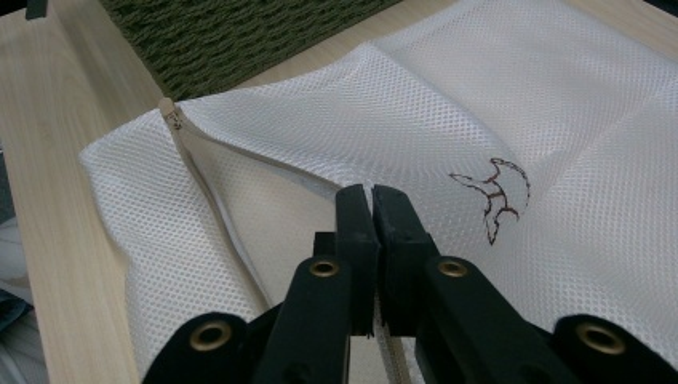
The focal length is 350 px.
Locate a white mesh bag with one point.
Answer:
[518, 96]

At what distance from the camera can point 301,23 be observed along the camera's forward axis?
31.6cm

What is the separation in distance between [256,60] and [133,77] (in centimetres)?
13.4

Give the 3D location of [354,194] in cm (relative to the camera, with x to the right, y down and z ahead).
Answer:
(0.5, 0.1, 11.3)

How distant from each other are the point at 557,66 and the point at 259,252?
0.958ft

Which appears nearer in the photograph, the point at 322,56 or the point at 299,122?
the point at 299,122

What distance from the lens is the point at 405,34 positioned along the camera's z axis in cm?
33.0

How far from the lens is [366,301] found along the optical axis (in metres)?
0.08

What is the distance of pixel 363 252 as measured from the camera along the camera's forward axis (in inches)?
3.15

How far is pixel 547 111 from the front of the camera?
10.95 inches

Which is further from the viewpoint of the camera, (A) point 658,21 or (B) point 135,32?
(A) point 658,21

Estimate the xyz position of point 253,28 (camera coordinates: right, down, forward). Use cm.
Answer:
(-7.1, -13.8, 29.1)

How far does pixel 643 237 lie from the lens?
22.7 cm

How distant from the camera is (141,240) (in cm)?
23.0

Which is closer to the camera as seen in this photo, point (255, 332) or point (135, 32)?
point (255, 332)

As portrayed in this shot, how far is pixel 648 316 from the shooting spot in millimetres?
200

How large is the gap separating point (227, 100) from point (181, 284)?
0.14 metres

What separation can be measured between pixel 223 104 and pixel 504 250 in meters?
0.23
